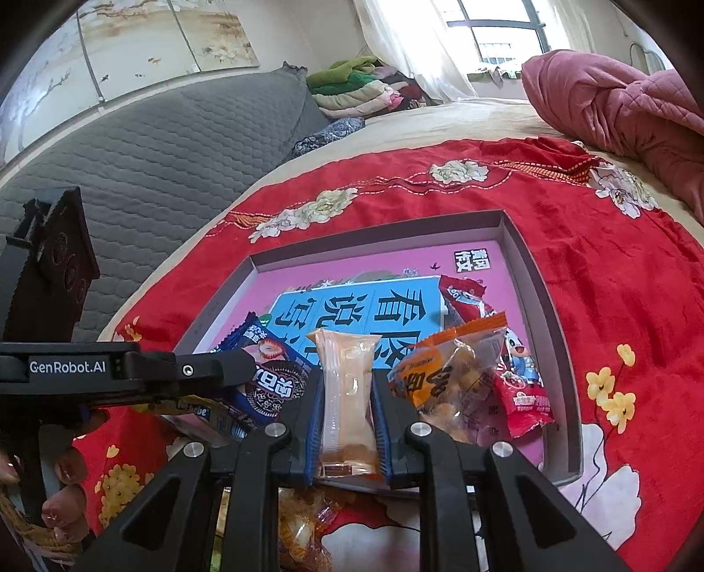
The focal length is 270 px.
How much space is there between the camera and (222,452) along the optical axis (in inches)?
2.71

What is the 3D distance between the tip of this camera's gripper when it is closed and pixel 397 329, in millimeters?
74

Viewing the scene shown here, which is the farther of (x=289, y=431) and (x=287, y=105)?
(x=287, y=105)

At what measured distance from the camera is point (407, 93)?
156.5 centimetres

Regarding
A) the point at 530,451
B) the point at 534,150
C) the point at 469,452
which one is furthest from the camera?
the point at 534,150

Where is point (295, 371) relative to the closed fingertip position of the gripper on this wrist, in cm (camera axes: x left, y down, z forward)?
(3.4, 0.2, 3.0)

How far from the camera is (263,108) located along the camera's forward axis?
0.988m

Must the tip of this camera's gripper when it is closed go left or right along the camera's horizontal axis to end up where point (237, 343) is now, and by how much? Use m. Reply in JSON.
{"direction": "left", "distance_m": 0.066}

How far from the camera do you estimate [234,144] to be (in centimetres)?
85.1

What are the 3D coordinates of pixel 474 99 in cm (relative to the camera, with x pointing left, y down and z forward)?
(-69.0, -114.7, 103.3)

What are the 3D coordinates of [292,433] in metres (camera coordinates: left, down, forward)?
(0.018, 0.040, 0.078)

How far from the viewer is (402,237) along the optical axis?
25.9 centimetres

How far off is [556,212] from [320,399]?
0.284 metres

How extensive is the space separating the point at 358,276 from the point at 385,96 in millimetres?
1711

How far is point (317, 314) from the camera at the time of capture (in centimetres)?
23.5

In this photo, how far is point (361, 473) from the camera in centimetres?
8.9

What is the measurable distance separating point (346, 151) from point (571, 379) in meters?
0.868

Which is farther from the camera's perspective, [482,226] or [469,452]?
[482,226]

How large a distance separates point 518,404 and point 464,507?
6.8 centimetres

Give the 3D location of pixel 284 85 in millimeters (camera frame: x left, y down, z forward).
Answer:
(372, -1291, 1138)

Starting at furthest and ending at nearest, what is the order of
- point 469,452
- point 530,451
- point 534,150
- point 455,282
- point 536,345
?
point 534,150, point 455,282, point 536,345, point 530,451, point 469,452

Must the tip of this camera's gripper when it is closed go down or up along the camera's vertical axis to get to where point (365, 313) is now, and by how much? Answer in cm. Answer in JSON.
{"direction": "up", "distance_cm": 3.2}

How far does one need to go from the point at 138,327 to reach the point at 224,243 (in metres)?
0.230

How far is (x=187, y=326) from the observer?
0.289m

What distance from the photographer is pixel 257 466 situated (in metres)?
0.061

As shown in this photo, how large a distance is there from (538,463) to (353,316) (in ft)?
0.554

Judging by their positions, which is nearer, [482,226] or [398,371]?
[398,371]
